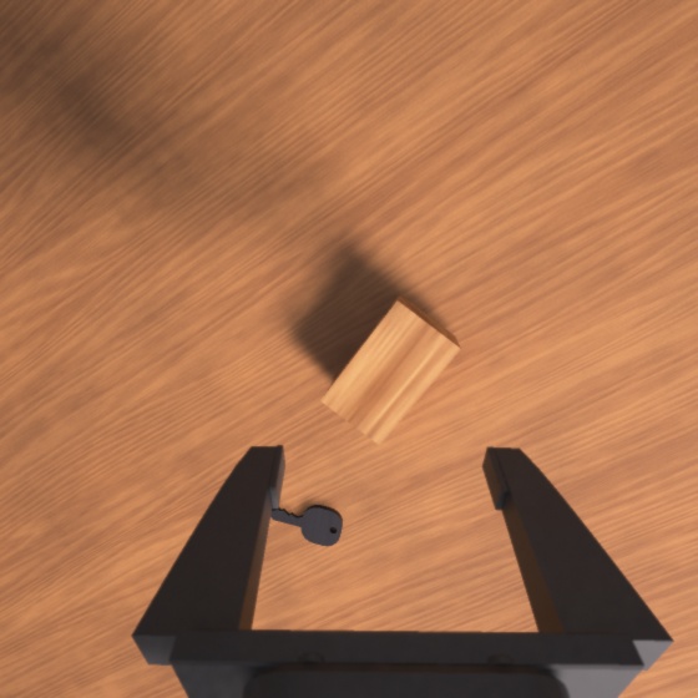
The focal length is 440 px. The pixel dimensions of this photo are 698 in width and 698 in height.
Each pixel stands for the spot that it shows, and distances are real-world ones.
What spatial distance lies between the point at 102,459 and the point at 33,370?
0.202ft

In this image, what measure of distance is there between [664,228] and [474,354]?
0.091 metres

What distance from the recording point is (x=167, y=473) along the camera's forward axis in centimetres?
24.2

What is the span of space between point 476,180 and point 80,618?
0.340m

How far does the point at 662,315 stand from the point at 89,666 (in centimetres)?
38.4

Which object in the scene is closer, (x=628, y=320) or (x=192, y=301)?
(x=628, y=320)

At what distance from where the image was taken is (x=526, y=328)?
0.646 feet

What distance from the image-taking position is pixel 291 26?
18.6 cm

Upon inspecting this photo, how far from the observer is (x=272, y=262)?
0.208 m

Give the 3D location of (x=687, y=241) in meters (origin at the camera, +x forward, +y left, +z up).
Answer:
(0.180, -0.139, 0.044)

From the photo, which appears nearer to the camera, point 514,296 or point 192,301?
point 514,296

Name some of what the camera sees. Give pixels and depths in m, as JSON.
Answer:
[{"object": "key", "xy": [314, 524], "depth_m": 0.231}, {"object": "block", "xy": [392, 370], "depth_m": 0.182}]

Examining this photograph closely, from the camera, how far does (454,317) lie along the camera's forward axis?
0.201 metres

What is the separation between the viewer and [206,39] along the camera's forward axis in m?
0.192

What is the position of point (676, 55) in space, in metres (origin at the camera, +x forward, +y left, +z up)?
(0.167, -0.125, 0.112)

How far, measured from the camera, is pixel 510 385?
0.203 m

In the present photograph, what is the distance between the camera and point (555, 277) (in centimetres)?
19.0

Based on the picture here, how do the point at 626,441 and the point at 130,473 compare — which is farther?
the point at 130,473
